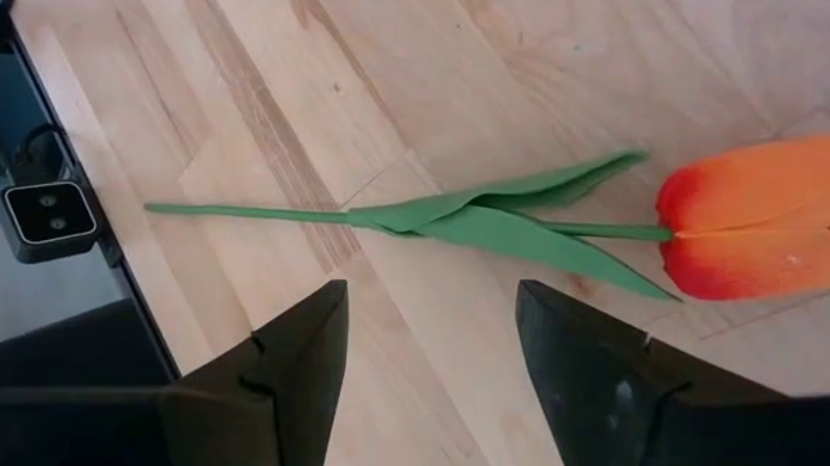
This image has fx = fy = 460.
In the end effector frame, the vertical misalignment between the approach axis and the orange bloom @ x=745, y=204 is 22 millimetres up.
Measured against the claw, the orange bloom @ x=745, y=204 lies right.
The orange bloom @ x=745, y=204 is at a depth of 107 millimetres.
